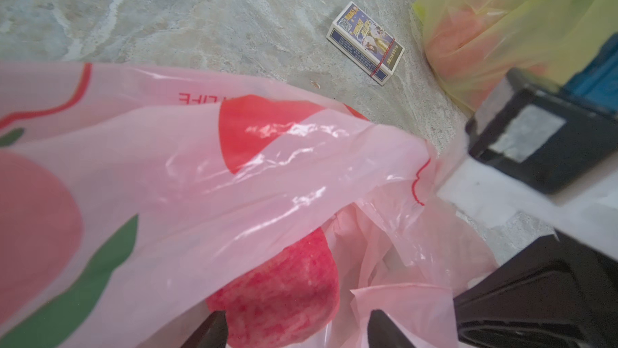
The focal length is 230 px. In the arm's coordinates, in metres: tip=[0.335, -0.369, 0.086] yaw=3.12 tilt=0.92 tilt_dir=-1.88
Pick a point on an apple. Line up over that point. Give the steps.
Apple: at (283, 302)
Spot straight below the gripper: (278, 309)
Offset right in the image ≈ 0.002 m
Offset up in the image ≈ 0.003 m
Image right, in the arm's axes = (cos(yaw), sin(yaw)) = (cos(3.12), sin(3.12)) = (-1.000, 0.022)
Image up, in the arm's axes = (-sin(yaw), cos(yaw)) = (-0.022, -1.000)
Move = offset right × image right + offset up × image up = 0.002 × (-1.000, 0.022) + 0.003 × (-0.022, -1.000) = (-0.002, -0.003) m
Goal = tip + move = (0.335, -0.369) + (-0.002, -0.003) = (0.333, -0.372) m
Distance to move = √((-0.002)² + (-0.003)²) = 0.004 m
Lined up already (within 0.02 m)? 0.004 < 0.02, so yes
